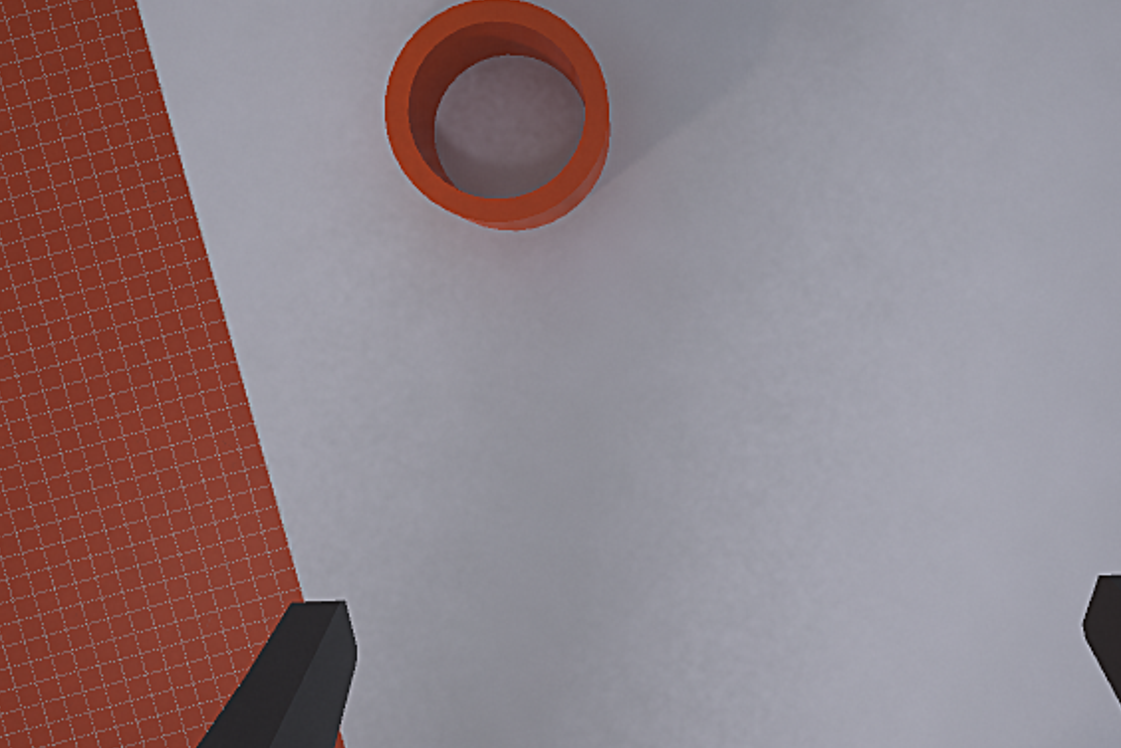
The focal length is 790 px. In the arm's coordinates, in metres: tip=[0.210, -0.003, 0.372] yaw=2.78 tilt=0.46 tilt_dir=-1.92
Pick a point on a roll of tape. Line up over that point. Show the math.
Roll of tape: at (455, 56)
Going straight down, the gripper lands at: (641, 363)
Error right in the image: about -0.082 m
Error up in the image: about 0.146 m
Image right, in the arm's axes = (cos(yaw), sin(yaw)) = (cos(2.78), sin(2.78)) = (-0.935, 0.354)
Image up, in the arm's axes = (-sin(yaw), cos(yaw)) = (-0.354, -0.935)
Move = error right * image right + error up * image up = -0.082 * (-0.935, 0.354) + 0.146 * (-0.354, -0.935) = (0.025, -0.166) m
Target = tip + move = (0.210, -0.003) + (0.025, -0.166) = (0.235, -0.169) m
Length of the move = sqrt(0.025^2 + (-0.166)^2) = 0.168 m
Lined up before the move (within 0.02 m)? 0.168 >= 0.02, so no
